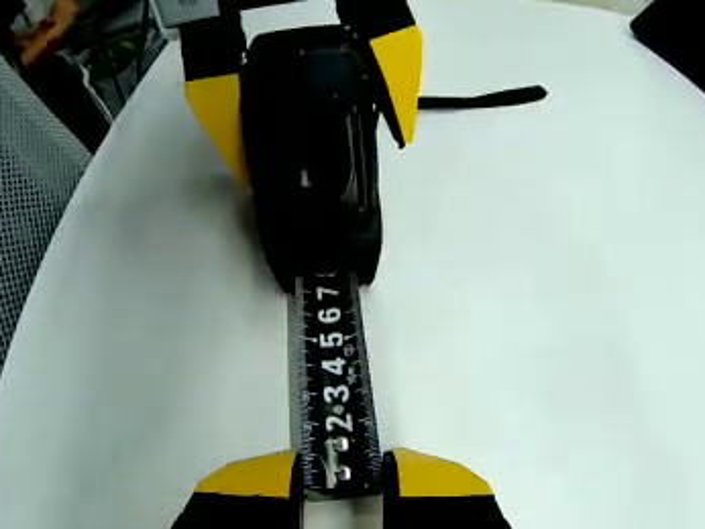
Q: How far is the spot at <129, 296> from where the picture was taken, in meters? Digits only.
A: 0.181
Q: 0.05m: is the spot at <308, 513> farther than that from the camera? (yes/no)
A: Yes.
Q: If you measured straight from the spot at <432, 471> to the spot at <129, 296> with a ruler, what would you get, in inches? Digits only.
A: 6.0
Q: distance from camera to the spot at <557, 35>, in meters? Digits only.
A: 0.345
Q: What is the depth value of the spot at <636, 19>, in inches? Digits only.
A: 14.5
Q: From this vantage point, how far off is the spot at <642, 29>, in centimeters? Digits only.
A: 35.9
